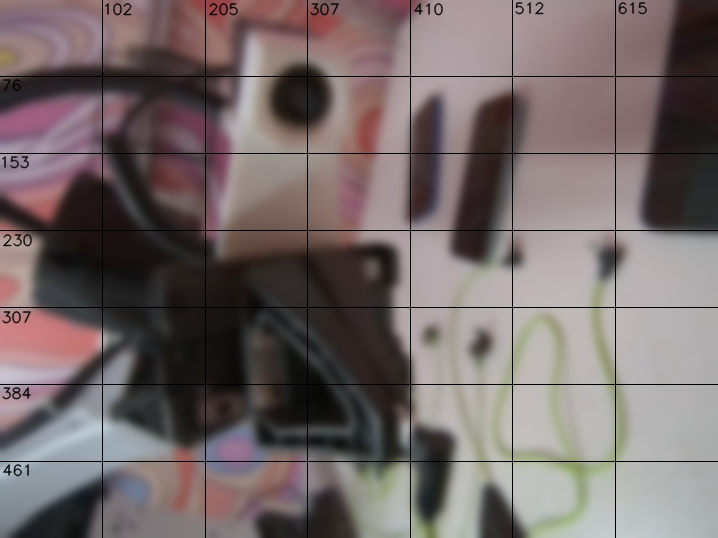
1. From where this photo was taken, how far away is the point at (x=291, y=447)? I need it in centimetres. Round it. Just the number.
16
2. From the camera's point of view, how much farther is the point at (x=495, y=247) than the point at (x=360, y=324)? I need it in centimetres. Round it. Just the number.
24
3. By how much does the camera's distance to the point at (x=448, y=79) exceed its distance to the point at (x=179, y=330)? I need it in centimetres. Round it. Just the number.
37
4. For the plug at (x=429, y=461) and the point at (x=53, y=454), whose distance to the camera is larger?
point at (x=53, y=454)
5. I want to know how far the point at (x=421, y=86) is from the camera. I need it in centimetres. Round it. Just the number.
61
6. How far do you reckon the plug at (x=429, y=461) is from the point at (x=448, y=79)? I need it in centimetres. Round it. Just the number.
52
